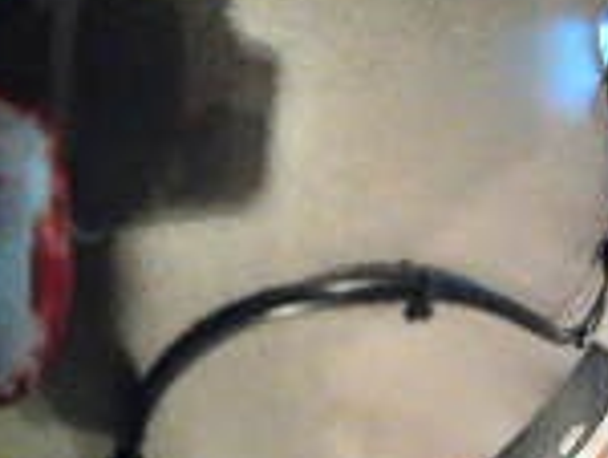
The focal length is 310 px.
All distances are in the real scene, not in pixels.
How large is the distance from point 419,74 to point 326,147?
3.5 cm

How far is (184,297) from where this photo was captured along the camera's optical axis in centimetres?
6.8

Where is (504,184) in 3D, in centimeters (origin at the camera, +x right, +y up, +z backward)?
(7.5, 1.7, -10.2)

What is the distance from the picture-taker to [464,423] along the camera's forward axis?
0.159 m

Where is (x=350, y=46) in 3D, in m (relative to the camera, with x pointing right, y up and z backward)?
(0.011, 0.043, -0.065)

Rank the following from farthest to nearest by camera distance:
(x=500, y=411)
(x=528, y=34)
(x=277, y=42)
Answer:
(x=500, y=411) → (x=528, y=34) → (x=277, y=42)

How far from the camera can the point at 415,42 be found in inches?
2.82

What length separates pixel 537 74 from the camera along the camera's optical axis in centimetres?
9.4

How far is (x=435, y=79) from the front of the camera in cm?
7.7

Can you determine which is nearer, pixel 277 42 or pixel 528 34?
pixel 277 42

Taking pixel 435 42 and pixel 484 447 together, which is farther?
pixel 484 447

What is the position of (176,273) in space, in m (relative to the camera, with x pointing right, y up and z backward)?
(-0.029, -0.010, -0.065)

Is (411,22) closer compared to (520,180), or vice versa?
(411,22)

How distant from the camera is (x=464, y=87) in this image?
0.269 ft

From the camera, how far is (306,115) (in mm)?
66

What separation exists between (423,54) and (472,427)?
22.0 cm

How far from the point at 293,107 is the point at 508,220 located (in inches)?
3.82

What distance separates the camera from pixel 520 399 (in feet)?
0.614

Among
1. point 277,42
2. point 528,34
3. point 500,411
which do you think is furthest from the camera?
point 500,411

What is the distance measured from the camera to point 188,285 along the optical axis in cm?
6.7

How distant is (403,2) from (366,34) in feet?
0.056

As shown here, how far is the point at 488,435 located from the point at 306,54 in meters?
0.283

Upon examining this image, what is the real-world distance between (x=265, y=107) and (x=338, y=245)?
40 millimetres
